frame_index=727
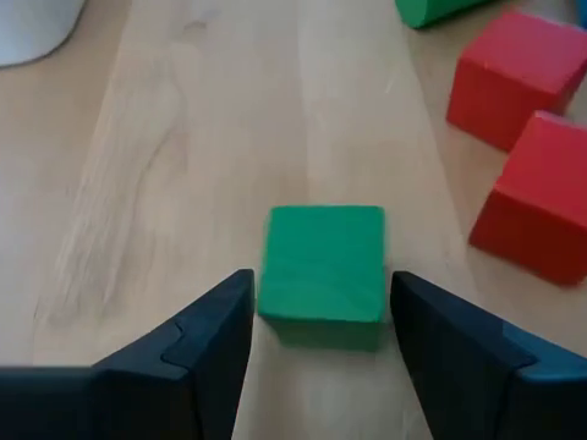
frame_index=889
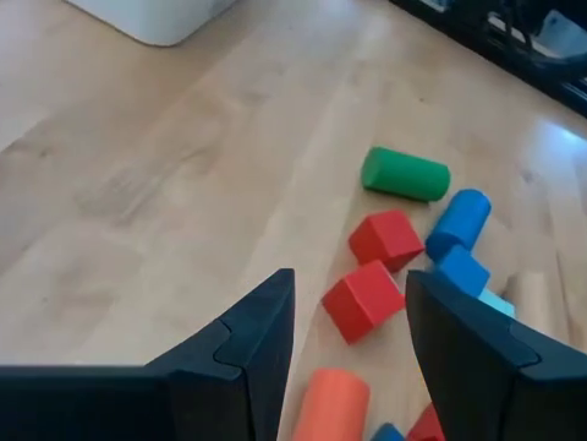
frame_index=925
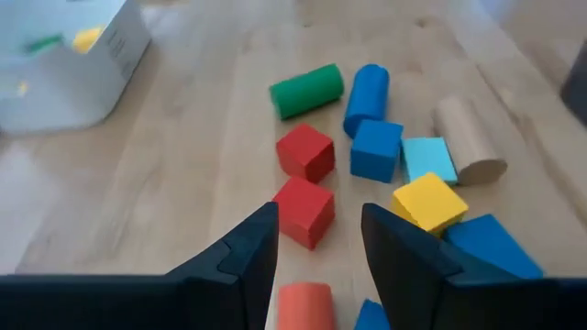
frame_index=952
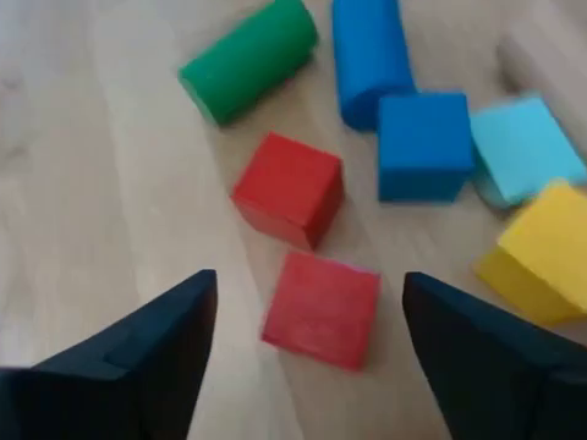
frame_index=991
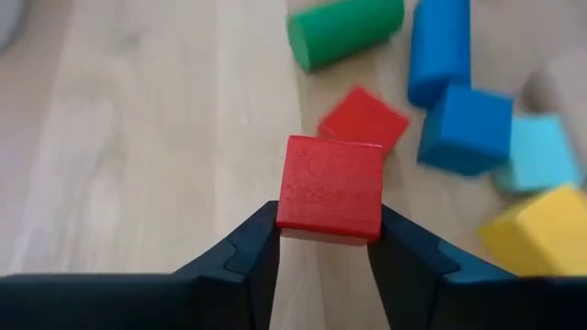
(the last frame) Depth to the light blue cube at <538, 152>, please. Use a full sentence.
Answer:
The photo places the light blue cube at <538, 152> at a depth of 0.135 m.
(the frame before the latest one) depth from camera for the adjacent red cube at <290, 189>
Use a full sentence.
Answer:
The adjacent red cube at <290, 189> sits 0.135 m from the camera.
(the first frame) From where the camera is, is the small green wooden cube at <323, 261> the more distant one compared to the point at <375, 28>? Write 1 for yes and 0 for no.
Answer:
0
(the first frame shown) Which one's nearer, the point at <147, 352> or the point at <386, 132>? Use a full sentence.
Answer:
Between the point at <386, 132> and the point at <147, 352>, the nearer to the camera turns out to be the point at <147, 352>.
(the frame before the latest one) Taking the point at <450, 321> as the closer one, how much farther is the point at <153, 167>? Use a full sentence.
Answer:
The front-to-back separation from the point at <450, 321> back to the point at <153, 167> is 0.097 m.
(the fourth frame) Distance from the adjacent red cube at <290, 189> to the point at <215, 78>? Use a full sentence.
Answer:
Between the point at <215, 78> and the adjacent red cube at <290, 189>, the distance is 0.066 m.
